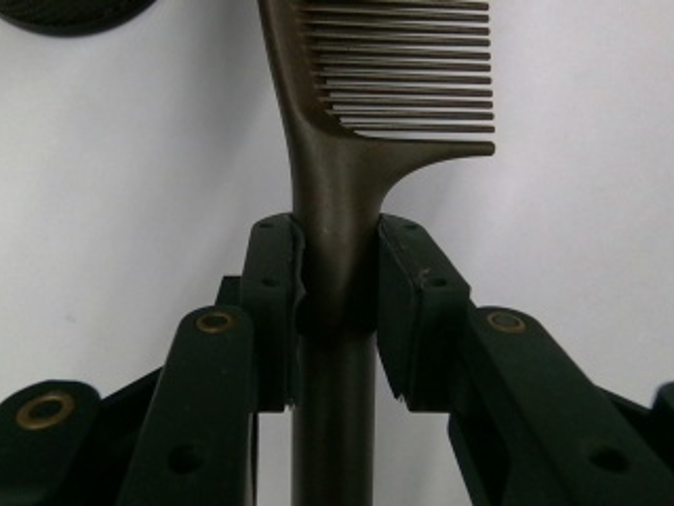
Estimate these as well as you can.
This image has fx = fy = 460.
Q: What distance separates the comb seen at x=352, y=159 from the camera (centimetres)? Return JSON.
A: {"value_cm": 10.1}
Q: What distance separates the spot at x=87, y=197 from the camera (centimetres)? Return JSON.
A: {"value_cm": 14.3}
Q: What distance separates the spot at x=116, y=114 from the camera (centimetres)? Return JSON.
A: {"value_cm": 14.3}
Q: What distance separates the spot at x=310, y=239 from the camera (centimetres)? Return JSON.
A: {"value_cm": 10.1}
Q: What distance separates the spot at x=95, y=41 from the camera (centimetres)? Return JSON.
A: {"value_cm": 14.4}
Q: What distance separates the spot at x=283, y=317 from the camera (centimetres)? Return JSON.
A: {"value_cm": 7.7}
